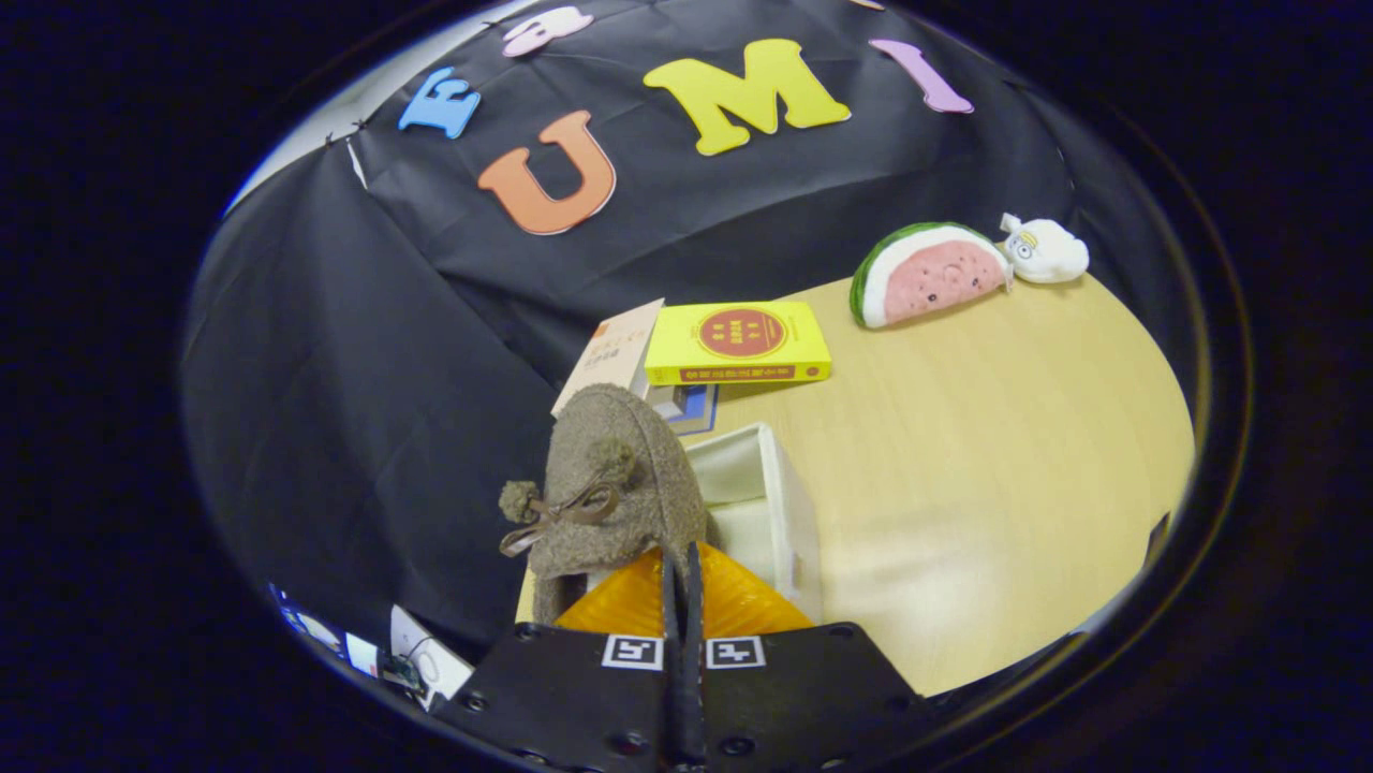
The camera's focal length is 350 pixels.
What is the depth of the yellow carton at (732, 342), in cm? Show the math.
Physical size ≈ 25.9 cm
Opposite edges: (649, 345), (823, 340)
Apparent size = sqrt((823 - 649)^2 + (345 - 340)^2) = 174 px
Distance = focal length * physical size / apparent size = 350 * 25.9 / 174 = 52.1 cm
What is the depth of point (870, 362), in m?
0.462
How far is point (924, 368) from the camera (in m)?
0.406
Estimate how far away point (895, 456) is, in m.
0.340
